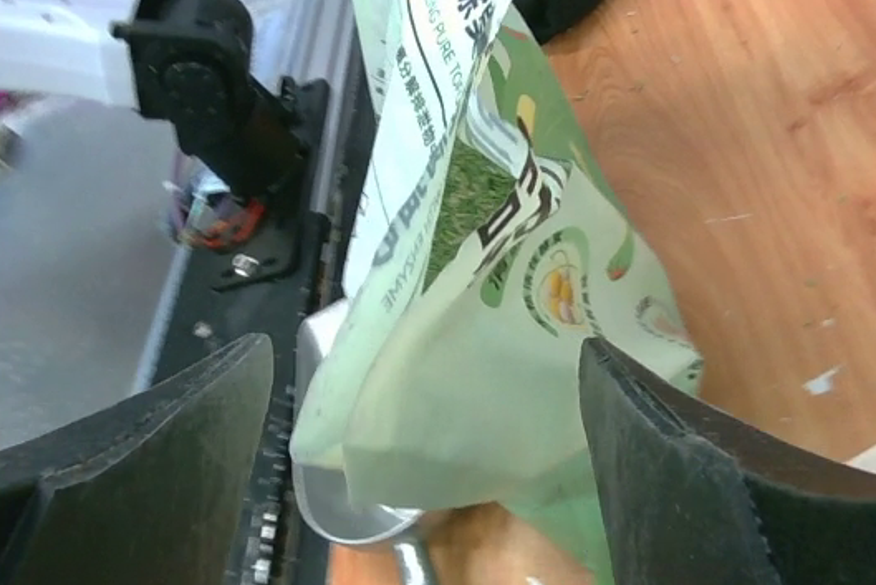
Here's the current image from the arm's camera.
With the bag at column 560, row 254 as the reference, is the silver metal scoop at column 358, row 527 down or up on screen?

Down

To get to the bag at column 560, row 254 in this view, which way must the silver metal scoop at column 358, row 527 slide, left or right?

Right

